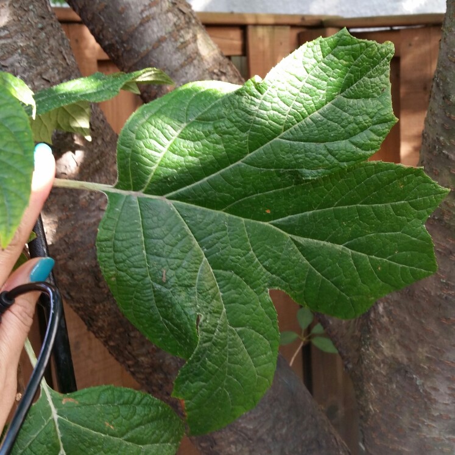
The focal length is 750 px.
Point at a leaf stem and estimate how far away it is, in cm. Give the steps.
Position in the image: (81, 185)
Opposite edges: (53, 182), (112, 188)
Size in pixels = sqrt((112 - 53)^2 + (188 - 182)^2) = 59 px
Actual size ≈ 3.4 cm
Depth = focal length * actual size / size in pixels = 750 * 3.4 / 59 = 43.2 cm
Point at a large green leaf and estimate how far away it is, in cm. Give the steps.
Position in the image: (261, 216)
Opposite edges: (158, 344), (392, 49)
Size in pixels = sqrt((392 - 158)^2 + (344 - 49)^2) = 377 px
Actual size ≈ 21.4 cm
Depth = focal length * actual size / size in pixels = 750 * 21.4 / 377 = 42.6 cm
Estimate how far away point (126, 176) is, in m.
0.433
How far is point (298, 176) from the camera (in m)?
0.423
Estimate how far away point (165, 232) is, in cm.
43.2
